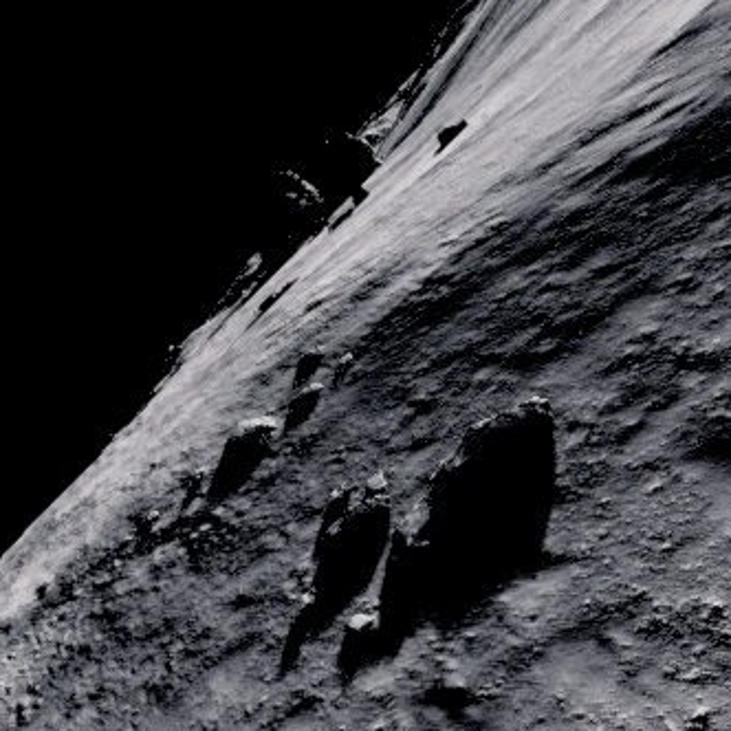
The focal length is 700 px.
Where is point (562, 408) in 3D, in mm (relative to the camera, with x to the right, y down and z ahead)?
(2761, 652, 10023)

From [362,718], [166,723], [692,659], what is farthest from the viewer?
[166,723]

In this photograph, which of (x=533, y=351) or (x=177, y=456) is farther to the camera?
(x=177, y=456)

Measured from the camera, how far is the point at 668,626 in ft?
21.1

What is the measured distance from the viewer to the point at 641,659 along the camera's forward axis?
6.33 m

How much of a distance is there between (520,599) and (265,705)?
160 inches

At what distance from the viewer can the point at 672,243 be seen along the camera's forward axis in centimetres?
1133

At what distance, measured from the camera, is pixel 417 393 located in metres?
13.5

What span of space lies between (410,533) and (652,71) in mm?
13454

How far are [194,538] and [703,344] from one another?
36.0ft

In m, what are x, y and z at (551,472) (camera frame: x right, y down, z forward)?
(2.42, 1.43, 9.17)

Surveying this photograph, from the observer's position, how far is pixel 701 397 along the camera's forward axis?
8352mm

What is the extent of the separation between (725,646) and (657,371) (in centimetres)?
409

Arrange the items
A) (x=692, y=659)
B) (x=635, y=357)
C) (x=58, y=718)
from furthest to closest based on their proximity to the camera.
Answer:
(x=58, y=718), (x=635, y=357), (x=692, y=659)

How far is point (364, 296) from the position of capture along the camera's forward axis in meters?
19.9

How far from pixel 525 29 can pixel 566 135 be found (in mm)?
53838

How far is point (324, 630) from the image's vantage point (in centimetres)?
974

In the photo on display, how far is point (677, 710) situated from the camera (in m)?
5.74

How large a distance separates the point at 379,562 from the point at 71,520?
1995 centimetres

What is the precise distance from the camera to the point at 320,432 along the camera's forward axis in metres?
15.1

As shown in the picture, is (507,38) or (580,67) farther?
(507,38)

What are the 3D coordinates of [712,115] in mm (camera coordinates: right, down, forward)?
(6149, -4337, 13506)

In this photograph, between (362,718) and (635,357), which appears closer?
(362,718)
